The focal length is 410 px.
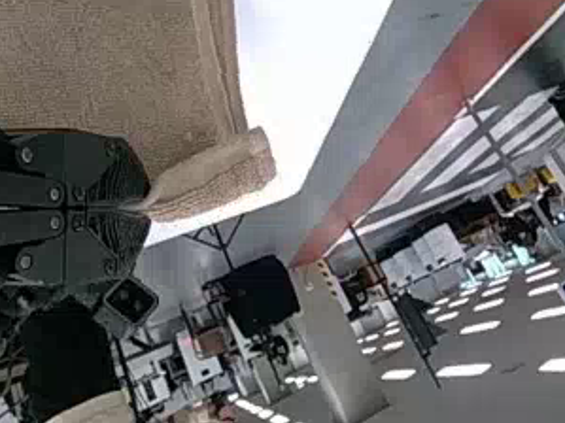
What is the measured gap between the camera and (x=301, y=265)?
7.065m

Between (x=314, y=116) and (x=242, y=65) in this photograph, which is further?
(x=314, y=116)

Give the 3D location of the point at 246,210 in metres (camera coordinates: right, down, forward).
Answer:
(-0.082, -0.002, 0.935)

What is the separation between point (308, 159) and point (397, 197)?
5136 millimetres

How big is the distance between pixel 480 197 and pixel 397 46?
7409 mm

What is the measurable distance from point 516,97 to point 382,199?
1.982 metres

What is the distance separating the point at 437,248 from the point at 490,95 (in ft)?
18.090

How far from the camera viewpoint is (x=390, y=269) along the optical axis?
30.828 feet

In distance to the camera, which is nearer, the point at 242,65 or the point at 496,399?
the point at 242,65

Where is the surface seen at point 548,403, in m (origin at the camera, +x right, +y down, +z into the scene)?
(2.712, 1.955, 4.109)

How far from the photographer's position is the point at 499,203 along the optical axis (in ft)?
27.248

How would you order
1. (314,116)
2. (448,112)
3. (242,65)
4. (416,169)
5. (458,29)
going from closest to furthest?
(242,65)
(314,116)
(458,29)
(448,112)
(416,169)

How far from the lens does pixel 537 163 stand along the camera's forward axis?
7240mm

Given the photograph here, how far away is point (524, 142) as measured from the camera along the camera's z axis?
5.766 metres

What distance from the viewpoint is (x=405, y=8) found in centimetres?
194.8

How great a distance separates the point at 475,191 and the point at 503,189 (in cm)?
85.2

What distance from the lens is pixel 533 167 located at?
736.6 cm

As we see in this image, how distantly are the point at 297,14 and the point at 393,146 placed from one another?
3.456 metres

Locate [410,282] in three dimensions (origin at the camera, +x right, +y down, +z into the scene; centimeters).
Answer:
(290.9, 160.5, 924.2)

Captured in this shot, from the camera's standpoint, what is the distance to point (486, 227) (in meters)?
8.849

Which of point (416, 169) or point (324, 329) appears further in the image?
point (324, 329)

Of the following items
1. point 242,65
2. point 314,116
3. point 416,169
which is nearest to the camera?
point 242,65

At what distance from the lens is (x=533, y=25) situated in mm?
2669
